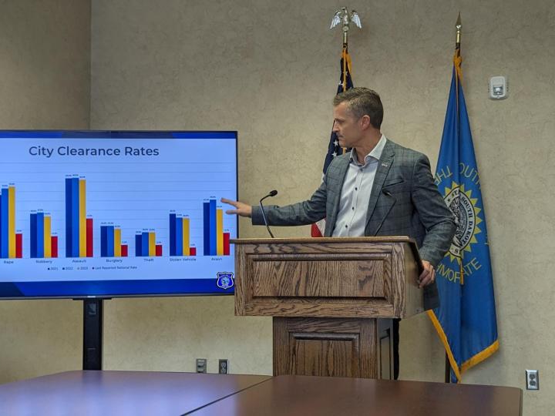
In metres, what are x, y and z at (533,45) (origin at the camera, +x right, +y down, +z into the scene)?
(1.34, -0.85, 4.12)

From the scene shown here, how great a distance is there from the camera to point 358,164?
10.3ft

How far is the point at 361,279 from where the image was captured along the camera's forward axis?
2344 mm

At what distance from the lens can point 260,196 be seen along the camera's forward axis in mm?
4542

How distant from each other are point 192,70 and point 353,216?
6.59 feet

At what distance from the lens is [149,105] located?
4728mm

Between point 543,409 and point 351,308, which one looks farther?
point 543,409

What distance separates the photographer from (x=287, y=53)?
4528 millimetres

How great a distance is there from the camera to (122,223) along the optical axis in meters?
3.66

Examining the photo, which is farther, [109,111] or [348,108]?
[109,111]

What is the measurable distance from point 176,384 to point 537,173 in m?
2.98

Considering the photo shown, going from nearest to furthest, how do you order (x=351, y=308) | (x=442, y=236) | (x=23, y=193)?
(x=351, y=308)
(x=442, y=236)
(x=23, y=193)

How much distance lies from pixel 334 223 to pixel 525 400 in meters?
1.73

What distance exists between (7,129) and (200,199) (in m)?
0.98

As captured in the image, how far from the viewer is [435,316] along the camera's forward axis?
13.2 ft

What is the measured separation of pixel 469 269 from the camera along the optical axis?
13.2 feet

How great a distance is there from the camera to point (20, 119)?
4216 millimetres

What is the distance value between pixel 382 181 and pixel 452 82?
1.40 m

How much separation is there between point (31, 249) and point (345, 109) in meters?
1.55

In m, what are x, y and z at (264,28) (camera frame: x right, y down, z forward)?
(-0.07, -1.05, 4.59)

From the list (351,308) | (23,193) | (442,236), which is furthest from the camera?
(23,193)

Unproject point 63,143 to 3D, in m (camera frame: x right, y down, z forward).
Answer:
(-0.99, -0.30, 3.61)

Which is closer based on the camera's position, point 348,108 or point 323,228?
point 348,108
